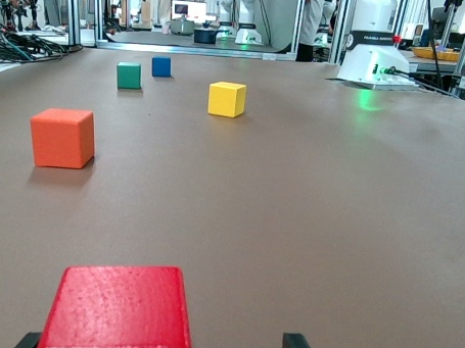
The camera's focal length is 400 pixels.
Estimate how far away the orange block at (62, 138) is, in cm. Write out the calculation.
Actual span ≈ 6.0 cm
Edges: (32, 138), (93, 138)
Apparent span = 93 - 32 = 61 px
Depth = focal length × actual span / apparent span = 400 × 6.0 / 61 = 39.3 cm
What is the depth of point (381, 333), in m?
0.21
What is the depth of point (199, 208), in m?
0.33
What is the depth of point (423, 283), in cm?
25.1
